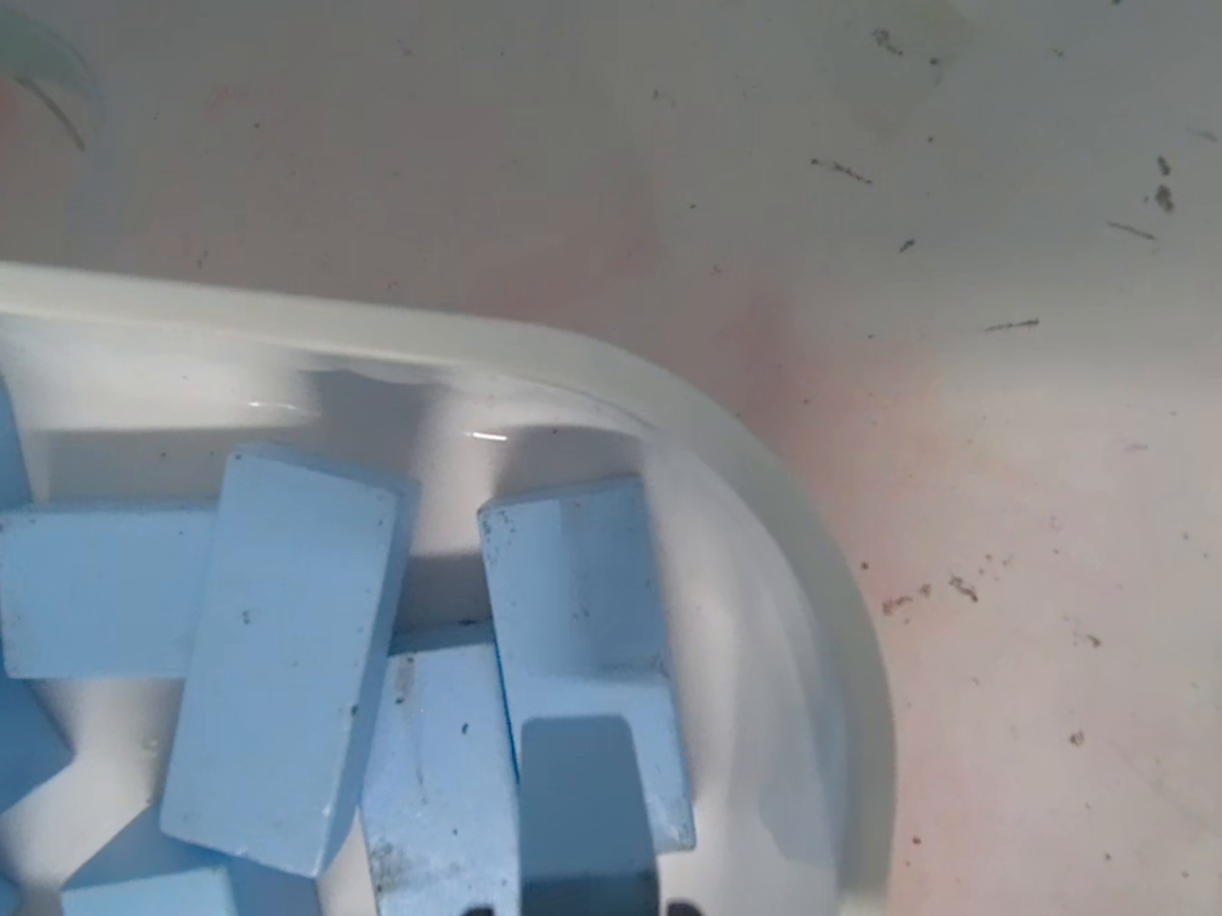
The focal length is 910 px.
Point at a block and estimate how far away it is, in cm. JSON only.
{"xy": [309, 550], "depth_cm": 14.4}
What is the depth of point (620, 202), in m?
0.17
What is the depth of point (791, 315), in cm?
16.7
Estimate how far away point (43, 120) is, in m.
0.17
